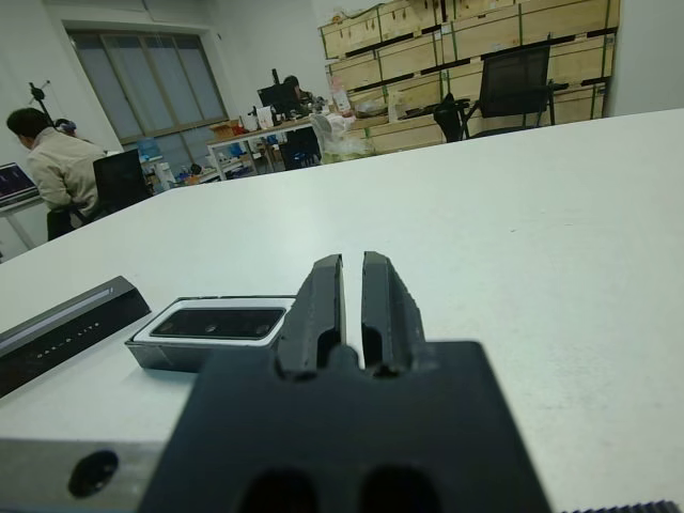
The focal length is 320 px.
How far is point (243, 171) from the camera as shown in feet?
12.728

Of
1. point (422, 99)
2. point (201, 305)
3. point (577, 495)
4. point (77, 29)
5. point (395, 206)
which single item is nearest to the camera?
point (577, 495)

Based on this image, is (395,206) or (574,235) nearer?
(574,235)

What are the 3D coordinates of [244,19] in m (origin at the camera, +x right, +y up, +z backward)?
(-1.350, 3.158, -3.891)

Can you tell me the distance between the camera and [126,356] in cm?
21.7

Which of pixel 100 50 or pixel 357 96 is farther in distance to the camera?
pixel 100 50

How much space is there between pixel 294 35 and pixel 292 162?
1599 mm

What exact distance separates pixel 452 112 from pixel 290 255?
88.47 inches

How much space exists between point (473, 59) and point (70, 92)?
3.616 meters

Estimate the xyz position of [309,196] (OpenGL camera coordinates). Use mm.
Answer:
(-68, 121, -492)

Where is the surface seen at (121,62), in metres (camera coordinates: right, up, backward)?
(-2.653, 2.426, -3.553)

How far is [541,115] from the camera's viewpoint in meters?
2.087

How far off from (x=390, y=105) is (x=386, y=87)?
14.3 cm

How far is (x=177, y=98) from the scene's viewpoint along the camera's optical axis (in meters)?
4.182

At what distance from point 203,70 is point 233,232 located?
538.6 cm

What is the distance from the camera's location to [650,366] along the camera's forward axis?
12.9cm

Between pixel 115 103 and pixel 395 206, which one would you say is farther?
pixel 115 103

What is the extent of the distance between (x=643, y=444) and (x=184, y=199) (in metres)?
0.795

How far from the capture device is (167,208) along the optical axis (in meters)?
0.646

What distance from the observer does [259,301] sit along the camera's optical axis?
7.80 inches

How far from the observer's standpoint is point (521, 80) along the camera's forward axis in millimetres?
2010

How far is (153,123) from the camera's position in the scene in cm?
390.3

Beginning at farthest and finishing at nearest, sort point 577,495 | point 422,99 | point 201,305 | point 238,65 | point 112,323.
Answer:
1. point 238,65
2. point 422,99
3. point 112,323
4. point 201,305
5. point 577,495
